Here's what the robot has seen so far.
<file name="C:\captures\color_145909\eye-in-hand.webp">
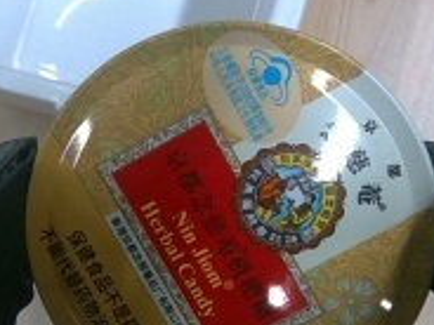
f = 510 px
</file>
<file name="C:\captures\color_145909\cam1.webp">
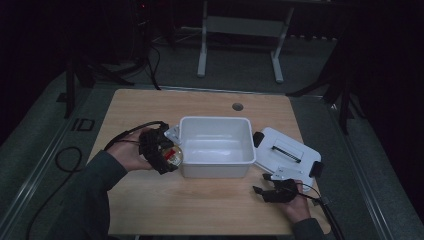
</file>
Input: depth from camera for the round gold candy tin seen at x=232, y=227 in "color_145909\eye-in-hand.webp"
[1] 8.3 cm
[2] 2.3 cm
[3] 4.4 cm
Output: [1] 8.3 cm
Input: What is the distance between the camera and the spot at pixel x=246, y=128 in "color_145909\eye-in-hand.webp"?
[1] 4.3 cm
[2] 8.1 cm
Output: [2] 8.1 cm
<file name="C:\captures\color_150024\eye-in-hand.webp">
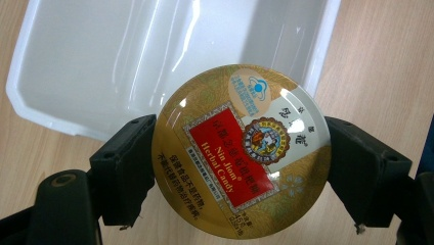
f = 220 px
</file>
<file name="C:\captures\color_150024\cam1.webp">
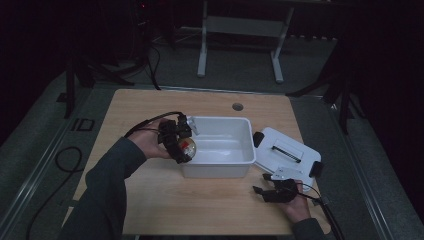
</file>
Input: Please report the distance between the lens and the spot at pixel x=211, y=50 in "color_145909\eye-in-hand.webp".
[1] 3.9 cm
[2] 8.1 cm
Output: [2] 8.1 cm
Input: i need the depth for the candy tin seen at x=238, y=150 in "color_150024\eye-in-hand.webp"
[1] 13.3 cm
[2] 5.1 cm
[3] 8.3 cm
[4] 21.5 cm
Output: [3] 8.3 cm
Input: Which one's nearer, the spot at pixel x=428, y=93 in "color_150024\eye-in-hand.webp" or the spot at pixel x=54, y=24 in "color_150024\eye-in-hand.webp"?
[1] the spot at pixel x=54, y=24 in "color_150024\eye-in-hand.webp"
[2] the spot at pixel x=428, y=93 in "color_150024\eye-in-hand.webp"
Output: [1] the spot at pixel x=54, y=24 in "color_150024\eye-in-hand.webp"
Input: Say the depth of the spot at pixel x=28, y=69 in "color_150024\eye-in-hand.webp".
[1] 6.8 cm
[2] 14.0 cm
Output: [2] 14.0 cm
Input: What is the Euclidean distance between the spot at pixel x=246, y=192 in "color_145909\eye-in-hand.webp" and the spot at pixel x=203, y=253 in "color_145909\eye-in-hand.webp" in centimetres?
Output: 1.2 cm
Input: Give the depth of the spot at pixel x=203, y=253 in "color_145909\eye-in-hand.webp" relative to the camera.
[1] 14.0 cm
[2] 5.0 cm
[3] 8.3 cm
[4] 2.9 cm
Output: [3] 8.3 cm
